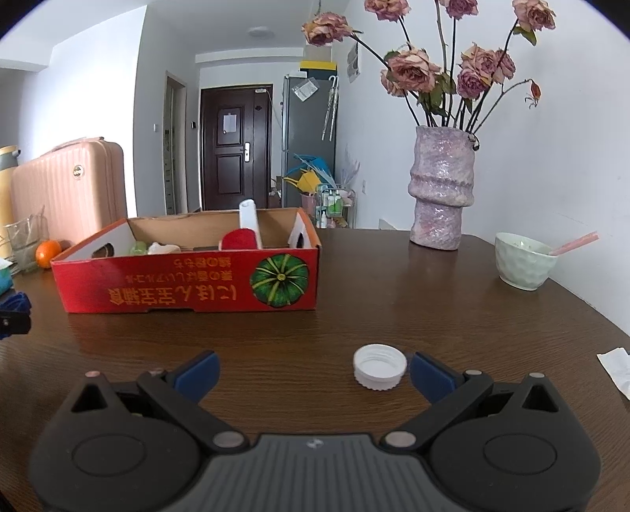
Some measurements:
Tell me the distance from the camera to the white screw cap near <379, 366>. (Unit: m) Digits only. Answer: 0.211
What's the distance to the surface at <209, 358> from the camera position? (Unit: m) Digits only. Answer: 0.113
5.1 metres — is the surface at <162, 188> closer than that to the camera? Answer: Yes.
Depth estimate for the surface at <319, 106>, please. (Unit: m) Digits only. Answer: 2.611
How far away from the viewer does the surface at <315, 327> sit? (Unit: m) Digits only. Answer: 0.286
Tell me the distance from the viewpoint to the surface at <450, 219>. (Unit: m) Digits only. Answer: 0.517
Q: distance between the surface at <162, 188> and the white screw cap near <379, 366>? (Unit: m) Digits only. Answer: 3.606
